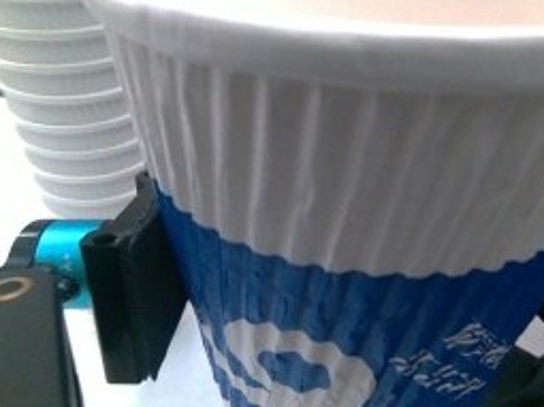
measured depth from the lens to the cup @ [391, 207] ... 50mm
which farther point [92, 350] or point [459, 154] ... Point [92, 350]
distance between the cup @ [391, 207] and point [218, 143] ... 20mm
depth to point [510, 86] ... 38mm
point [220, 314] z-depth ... 75mm
